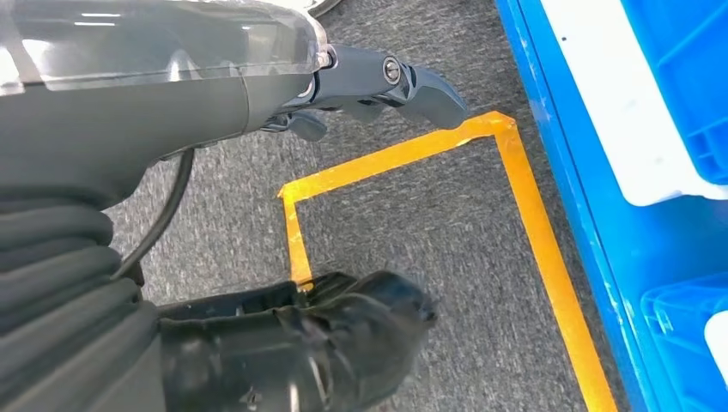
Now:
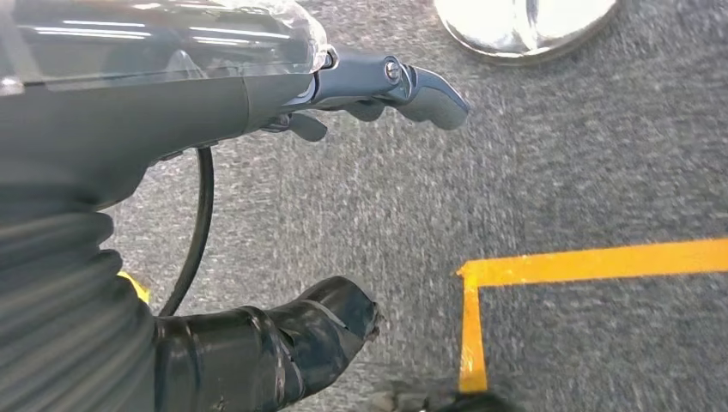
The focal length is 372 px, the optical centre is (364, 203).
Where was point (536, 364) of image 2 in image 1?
[343, 248]
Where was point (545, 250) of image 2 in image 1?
[337, 162]
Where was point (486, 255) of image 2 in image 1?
[296, 176]
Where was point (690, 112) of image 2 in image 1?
[416, 42]
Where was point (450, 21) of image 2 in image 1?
out of view
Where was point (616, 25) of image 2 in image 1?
out of view
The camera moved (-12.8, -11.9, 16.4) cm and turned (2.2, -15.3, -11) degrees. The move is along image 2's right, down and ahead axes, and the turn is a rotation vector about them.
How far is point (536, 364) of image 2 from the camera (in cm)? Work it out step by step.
Same point in image 1: (343, 248)
Lens distortion: small
With the camera's turn undone = (343, 248) rotated by (-2.2, 15.3, 11) degrees = (433, 268)
Disparity in x = 433 - 536 = -103 px
Pixels from centre = 433 - 364 = 69 px
Depth = (focal length * move right - pixels from centre * move ahead) / disparity = (372 * (-12.8) - 69 * 16.4) / (-103) = (-4761.6 - 1131.6) / (-103) = -5893.2 / (-103) = 57.2 cm
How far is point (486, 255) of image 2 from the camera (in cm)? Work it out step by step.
Same point in image 1: (296, 176)
Lens distortion: small
With the camera's turn undone = (296, 176) rotated by (-2.2, 15.3, 11) degrees = (401, 188)
Disparity in x = 401 - 486 = -85 px
Pixels from centre = 401 - 364 = 37 px
Depth = (focal length * move right - pixels from centre * move ahead) / disparity = (372 * (-12.8) - 37 * 16.4) / (-85) = (-4761.6 - 606.8) / (-85) = -5368.4 / (-85) = 63.2 cm
